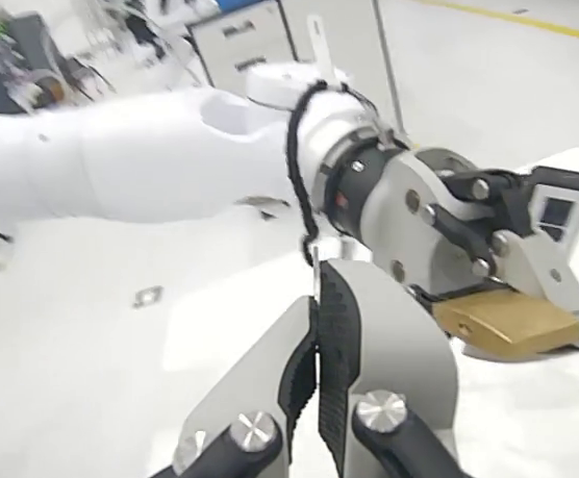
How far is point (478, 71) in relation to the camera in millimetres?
3434

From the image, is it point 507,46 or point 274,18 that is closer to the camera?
point 274,18

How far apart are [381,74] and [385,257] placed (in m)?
1.904

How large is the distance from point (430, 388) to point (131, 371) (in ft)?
6.127

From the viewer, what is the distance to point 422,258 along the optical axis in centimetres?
22.7

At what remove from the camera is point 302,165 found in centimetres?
30.6

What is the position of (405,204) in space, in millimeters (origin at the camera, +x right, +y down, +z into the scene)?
(56, -16, 236)

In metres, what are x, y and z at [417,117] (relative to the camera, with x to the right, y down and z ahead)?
(0.789, -0.737, 3.098)

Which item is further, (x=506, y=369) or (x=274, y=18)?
(x=274, y=18)

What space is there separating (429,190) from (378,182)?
38 millimetres

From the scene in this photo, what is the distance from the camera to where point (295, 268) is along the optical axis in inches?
26.04

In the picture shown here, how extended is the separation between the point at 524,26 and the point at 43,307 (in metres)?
3.984

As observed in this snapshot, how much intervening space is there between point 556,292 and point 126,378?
1799 millimetres

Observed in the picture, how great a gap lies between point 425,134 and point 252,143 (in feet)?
8.767

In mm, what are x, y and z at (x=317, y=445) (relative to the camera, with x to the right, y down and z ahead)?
(25, 172, 399)

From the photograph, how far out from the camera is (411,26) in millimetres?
5080

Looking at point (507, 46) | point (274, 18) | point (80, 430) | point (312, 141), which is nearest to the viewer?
point (312, 141)

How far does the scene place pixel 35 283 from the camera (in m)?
2.879

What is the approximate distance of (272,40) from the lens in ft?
6.087

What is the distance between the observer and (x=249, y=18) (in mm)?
1813

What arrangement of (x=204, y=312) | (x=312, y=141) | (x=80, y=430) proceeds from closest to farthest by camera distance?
1. (x=312, y=141)
2. (x=204, y=312)
3. (x=80, y=430)

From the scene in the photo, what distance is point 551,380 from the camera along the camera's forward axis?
37.0cm

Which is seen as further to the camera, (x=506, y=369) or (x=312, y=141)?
(x=506, y=369)
